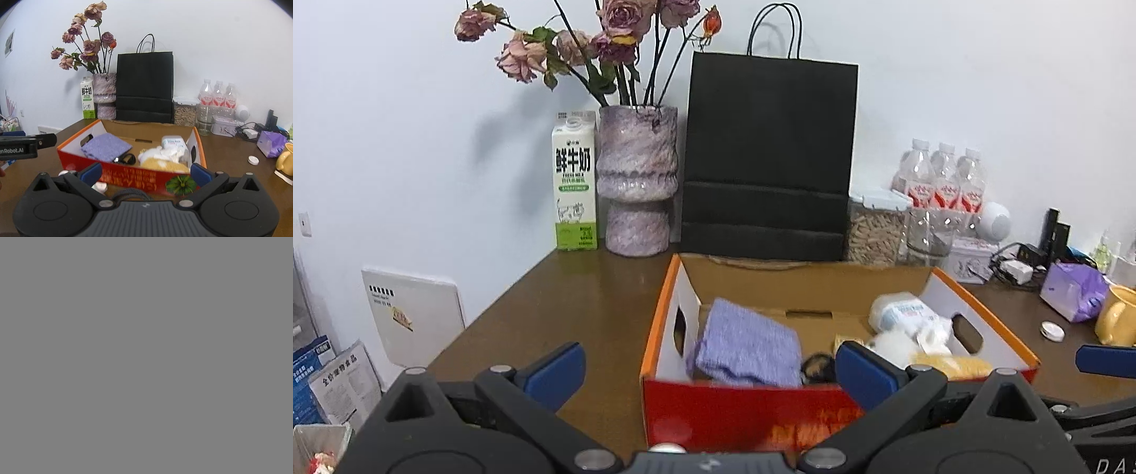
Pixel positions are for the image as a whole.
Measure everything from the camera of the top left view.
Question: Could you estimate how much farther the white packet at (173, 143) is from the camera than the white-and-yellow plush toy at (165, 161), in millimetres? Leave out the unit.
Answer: 93

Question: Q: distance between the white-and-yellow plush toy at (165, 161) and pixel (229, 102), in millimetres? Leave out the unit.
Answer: 476

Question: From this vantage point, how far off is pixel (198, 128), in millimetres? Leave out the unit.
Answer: 542

